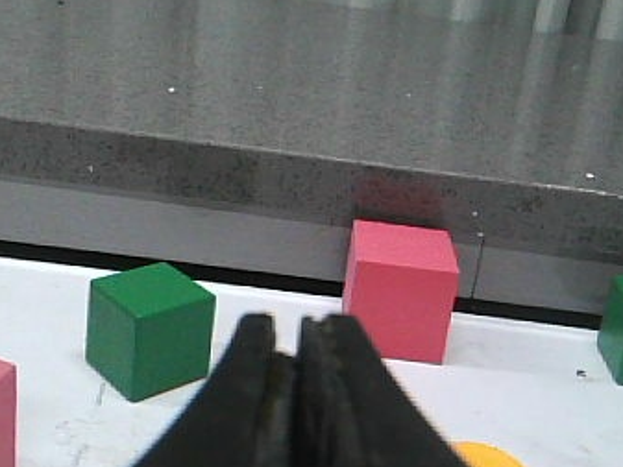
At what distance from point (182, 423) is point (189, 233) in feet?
1.65

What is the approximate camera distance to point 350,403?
0.311 ft

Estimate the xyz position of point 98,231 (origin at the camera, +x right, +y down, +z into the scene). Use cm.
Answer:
(-13.9, -0.1, 59.2)

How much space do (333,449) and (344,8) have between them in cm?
107.3

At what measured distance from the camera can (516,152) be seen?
0.62m

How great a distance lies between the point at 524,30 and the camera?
1129 millimetres

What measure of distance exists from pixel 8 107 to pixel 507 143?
0.34 meters

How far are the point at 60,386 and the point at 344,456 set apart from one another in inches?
16.08

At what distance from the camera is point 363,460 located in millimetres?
83

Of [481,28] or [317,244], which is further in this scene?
[481,28]

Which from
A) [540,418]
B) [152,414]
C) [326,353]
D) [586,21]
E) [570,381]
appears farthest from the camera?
[586,21]

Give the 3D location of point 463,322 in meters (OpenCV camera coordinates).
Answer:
(0.097, 0.056, 0.586)

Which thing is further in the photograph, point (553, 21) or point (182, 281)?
point (553, 21)

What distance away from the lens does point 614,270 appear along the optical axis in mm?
587

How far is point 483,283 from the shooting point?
23.59 inches

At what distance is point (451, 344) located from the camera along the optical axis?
1.833 ft

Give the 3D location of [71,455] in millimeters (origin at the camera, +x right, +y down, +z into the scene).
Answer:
(-109, 100, 420)

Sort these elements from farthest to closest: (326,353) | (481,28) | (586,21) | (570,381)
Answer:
(586,21), (481,28), (570,381), (326,353)

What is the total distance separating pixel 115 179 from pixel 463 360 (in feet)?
0.79

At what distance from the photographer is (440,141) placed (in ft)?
2.05

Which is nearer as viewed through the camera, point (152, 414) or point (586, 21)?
point (152, 414)

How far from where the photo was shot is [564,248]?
0.58 metres

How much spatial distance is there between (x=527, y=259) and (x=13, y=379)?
340 mm
